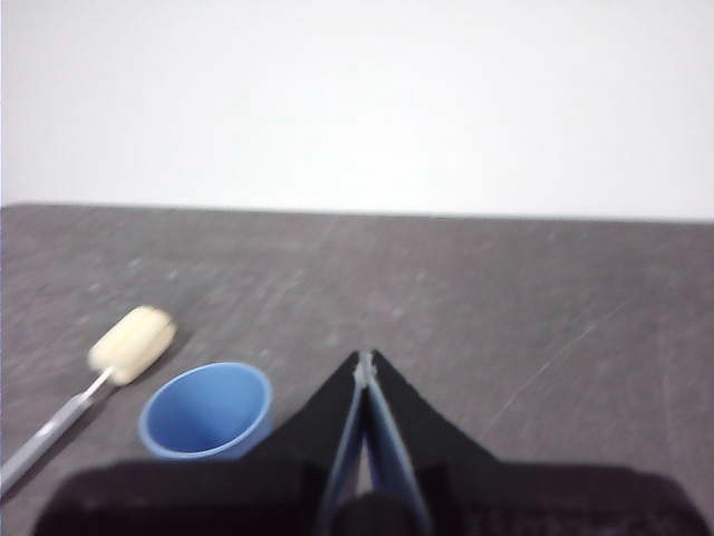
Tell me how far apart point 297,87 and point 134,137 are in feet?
0.998

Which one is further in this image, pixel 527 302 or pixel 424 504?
pixel 527 302

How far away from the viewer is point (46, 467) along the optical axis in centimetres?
42.4

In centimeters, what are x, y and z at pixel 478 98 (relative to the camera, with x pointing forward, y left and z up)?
(70.4, -15.6, 23.4)

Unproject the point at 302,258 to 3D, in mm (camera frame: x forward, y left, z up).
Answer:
(716, 90, 11)

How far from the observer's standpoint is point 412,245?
0.727m

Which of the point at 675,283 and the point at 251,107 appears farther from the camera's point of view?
the point at 251,107

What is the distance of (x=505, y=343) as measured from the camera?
0.524m

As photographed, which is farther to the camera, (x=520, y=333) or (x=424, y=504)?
(x=520, y=333)

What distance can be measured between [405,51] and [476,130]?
0.485 feet

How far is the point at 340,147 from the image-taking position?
782 mm

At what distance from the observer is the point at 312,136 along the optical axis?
78.1 cm

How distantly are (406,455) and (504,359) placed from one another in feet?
1.463

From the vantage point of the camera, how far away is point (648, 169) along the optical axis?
0.706 metres

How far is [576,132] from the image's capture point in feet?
2.298

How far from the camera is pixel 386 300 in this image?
609mm

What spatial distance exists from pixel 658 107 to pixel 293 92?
19.76 inches
